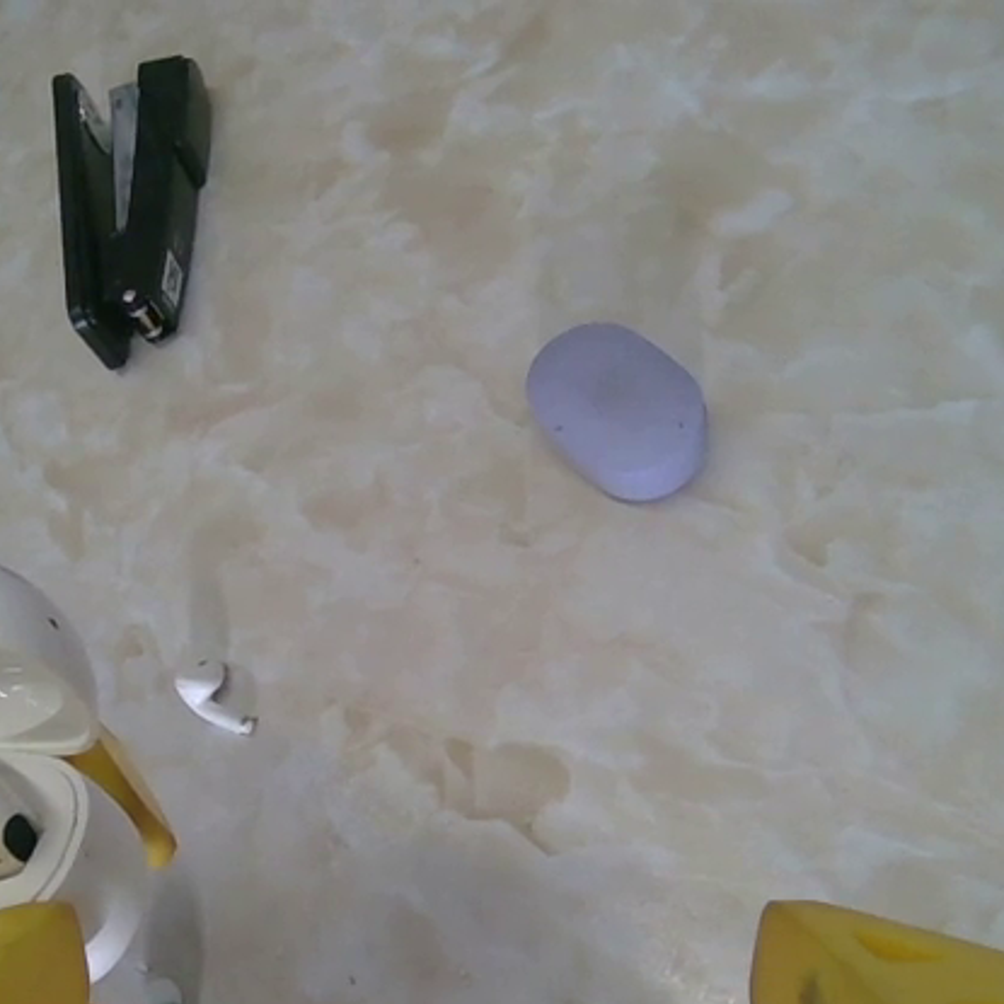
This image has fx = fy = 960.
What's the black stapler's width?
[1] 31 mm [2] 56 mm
[2]
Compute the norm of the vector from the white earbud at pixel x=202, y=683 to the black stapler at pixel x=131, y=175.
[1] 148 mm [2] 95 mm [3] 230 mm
[3]
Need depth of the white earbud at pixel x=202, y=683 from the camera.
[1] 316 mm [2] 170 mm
[1]
